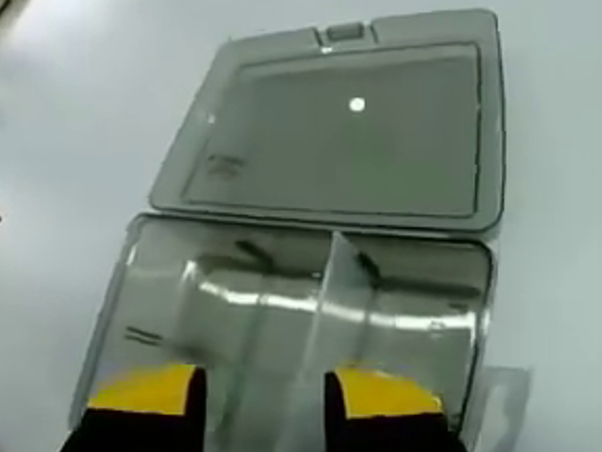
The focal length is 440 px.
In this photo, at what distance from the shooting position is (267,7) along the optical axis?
29.8cm

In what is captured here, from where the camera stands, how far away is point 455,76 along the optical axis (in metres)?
0.184

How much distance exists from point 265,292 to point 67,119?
28.7cm

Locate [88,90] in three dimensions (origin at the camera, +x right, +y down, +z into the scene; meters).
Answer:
(-0.201, -0.125, 0.368)

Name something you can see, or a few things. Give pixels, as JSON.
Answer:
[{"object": "clear divider", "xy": [296, 355]}]

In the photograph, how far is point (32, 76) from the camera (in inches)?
18.28

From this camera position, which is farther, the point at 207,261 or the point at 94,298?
the point at 94,298

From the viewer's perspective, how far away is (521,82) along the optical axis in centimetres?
19.3

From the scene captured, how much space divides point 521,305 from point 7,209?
1.381 feet

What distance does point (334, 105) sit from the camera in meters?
0.208

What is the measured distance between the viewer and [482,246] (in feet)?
0.433

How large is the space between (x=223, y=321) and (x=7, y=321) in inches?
8.44

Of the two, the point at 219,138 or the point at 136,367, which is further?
the point at 219,138

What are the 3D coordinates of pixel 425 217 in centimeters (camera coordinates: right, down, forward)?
(4.6, -0.2, 15.9)

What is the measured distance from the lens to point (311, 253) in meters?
0.185

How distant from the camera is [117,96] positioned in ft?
1.114

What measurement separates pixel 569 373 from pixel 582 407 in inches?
0.59

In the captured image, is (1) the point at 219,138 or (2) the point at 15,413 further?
(2) the point at 15,413
